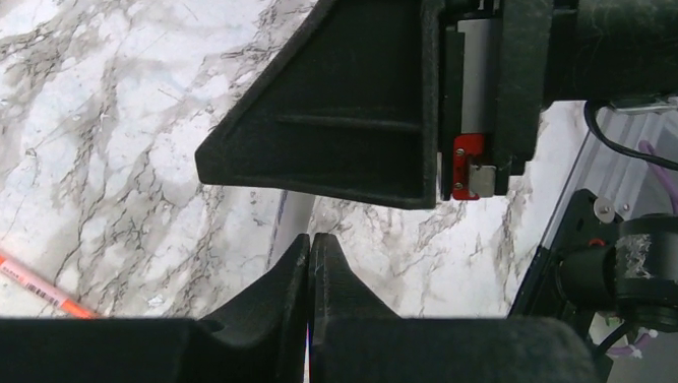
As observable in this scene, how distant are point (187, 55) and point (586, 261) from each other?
41.1 centimetres

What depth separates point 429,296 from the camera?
40.7cm

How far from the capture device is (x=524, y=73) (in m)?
0.099

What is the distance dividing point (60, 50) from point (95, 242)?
15.8 cm

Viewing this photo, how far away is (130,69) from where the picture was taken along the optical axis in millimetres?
363

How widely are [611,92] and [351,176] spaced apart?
0.075m

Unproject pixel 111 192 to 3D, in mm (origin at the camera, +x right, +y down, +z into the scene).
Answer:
(-176, 1, 338)

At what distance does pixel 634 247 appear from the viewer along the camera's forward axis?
1.168 feet

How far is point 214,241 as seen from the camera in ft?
1.168

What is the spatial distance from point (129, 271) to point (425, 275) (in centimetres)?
25.2

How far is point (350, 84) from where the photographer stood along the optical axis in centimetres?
12.8

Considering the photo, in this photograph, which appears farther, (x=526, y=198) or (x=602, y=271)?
(x=526, y=198)

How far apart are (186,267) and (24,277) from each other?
10.7cm

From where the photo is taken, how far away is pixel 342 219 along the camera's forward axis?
1.298 ft

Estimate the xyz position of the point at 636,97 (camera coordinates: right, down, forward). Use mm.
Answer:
(79, -25, 117)

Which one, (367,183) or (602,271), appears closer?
(367,183)

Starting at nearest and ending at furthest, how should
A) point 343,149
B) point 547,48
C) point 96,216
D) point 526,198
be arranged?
point 547,48 → point 343,149 → point 96,216 → point 526,198

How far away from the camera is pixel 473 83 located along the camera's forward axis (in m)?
0.109

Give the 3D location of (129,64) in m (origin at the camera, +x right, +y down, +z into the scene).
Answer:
(-0.175, -0.106, 0.364)

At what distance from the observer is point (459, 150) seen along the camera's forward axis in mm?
118

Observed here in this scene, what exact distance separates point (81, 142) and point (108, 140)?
0.062ft

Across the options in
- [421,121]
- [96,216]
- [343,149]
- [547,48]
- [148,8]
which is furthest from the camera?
[148,8]

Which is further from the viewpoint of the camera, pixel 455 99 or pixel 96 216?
pixel 96 216
